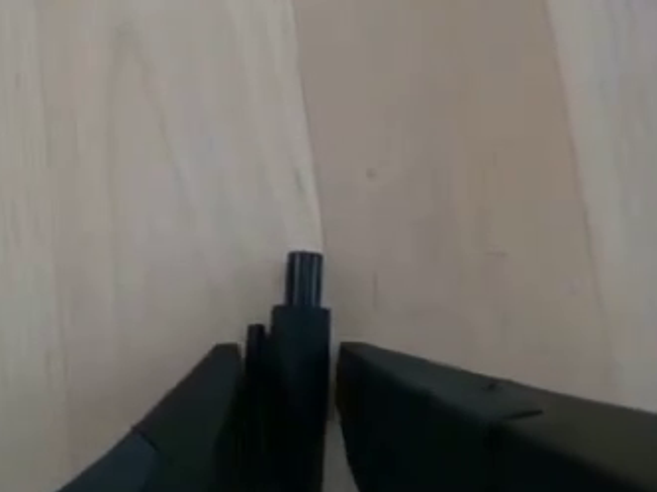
**Question:** Tell me how much more distant the black pen near [299, 338] is than the spot at [137, 467]. Write 'unknown' for anything that's not in the picture.
**Answer:** ~39 millimetres

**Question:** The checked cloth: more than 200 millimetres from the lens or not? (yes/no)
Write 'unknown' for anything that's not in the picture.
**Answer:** unknown

